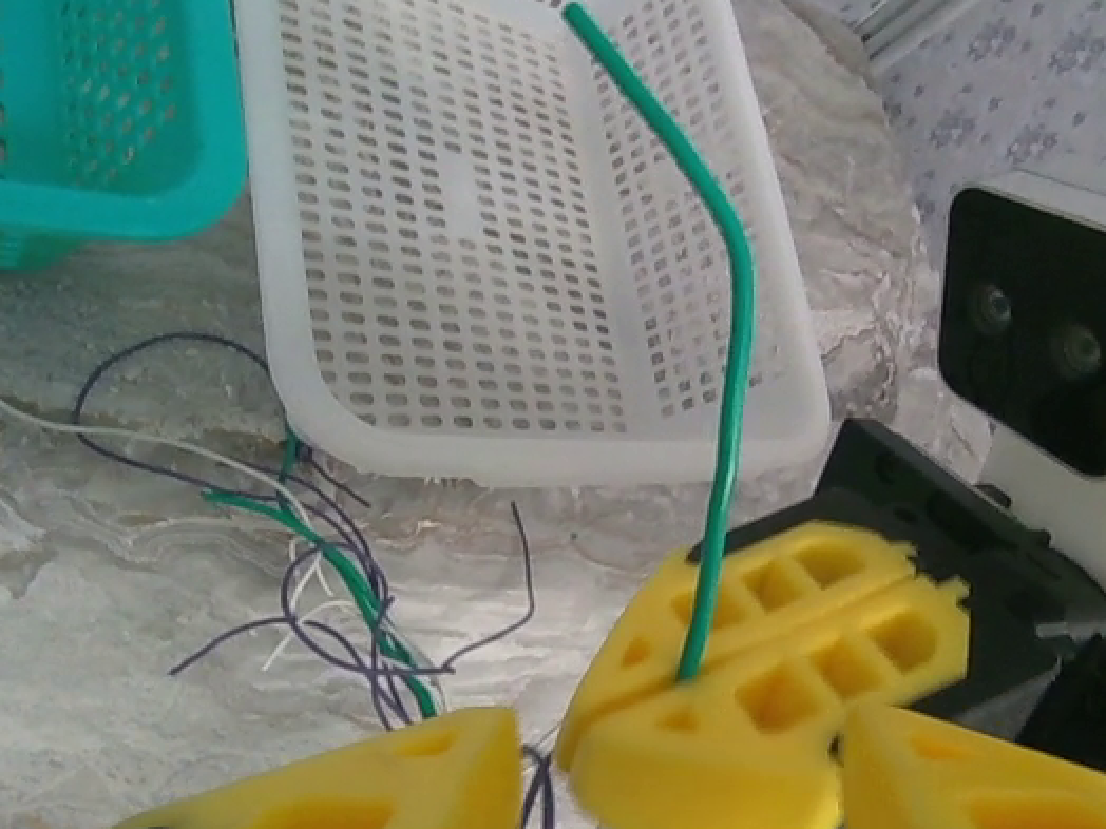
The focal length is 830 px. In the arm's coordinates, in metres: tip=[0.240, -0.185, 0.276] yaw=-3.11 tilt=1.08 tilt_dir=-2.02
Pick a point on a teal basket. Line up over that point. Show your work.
Teal basket: at (112, 91)
Spot straight below the gripper: (168, 804)
Error right in the picture ≈ -0.082 m
Error up in the picture ≈ 0.220 m
Picture right, in the arm's axes = (cos(yaw), sin(yaw)) = (cos(-3.11), sin(-3.11)) = (-1.000, -0.032)
Picture up, in the arm's axes = (-sin(yaw), cos(yaw)) = (0.032, -1.000)
Move = error right * picture right + error up * picture up = -0.082 * (-1.000, -0.032) + 0.220 * (0.032, -1.000) = (0.089, -0.217) m
Goal = tip + move = (0.240, -0.185) + (0.089, -0.217) = (0.329, -0.402) m
Distance to move = sqrt(0.089^2 + (-0.217)^2) = 0.235 m
Lined up to begin with (within 0.02 m)? 0.235 >= 0.02, so no
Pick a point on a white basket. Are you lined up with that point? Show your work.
White basket: at (497, 268)
Spot straight below the gripper: (168, 804)
Error right in the picture ≈ 0.090 m
Error up in the picture ≈ 0.257 m
Picture right, in the arm's axes = (cos(yaw), sin(yaw)) = (cos(-3.11), sin(-3.11)) = (-1.000, -0.032)
Picture up, in the arm's axes = (-sin(yaw), cos(yaw)) = (0.032, -1.000)
Move = error right * picture right + error up * picture up = 0.090 * (-1.000, -0.032) + 0.257 * (0.032, -1.000) = (-0.082, -0.260) m
Goal = tip + move = (0.240, -0.185) + (-0.082, -0.260) = (0.158, -0.445) m
Distance to move = sqrt((-0.082)^2 + (-0.260)^2) = 0.273 m
Lined up (within 0.02 m)? 0.273 >= 0.02, so no
